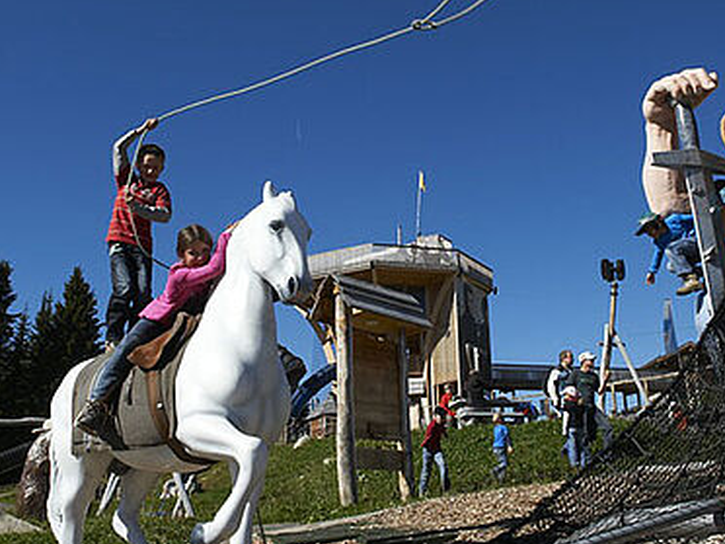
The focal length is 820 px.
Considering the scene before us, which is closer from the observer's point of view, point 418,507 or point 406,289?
point 418,507

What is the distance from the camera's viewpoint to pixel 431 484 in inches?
493

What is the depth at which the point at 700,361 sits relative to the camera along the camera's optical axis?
425cm

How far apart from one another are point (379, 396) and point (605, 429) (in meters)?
3.87

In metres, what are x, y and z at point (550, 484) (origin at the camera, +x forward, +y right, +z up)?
(8.67, 1.97, -2.22)

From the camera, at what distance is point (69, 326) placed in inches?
1474

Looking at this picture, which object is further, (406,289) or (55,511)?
(406,289)

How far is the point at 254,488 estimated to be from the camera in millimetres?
4220

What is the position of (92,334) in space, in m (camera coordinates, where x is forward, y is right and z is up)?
(38.08, -12.50, -2.86)

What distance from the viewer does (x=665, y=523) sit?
3140 millimetres

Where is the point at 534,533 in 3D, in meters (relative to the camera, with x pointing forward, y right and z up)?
(5.66, 1.17, -1.77)

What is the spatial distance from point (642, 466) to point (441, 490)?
8.16m

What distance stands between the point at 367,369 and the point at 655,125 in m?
6.53

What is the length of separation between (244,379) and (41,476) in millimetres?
11998

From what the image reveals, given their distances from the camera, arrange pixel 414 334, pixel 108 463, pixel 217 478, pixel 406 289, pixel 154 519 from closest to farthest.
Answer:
pixel 108 463, pixel 154 519, pixel 414 334, pixel 217 478, pixel 406 289

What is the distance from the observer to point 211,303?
16.1ft

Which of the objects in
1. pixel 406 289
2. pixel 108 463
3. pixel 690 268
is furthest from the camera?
pixel 406 289

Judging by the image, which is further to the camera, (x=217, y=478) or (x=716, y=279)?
(x=217, y=478)

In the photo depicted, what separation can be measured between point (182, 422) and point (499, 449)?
8864mm

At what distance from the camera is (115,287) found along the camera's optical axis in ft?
19.6

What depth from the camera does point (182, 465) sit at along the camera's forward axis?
488cm

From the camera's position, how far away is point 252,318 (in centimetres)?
465

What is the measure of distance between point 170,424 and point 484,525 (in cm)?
314
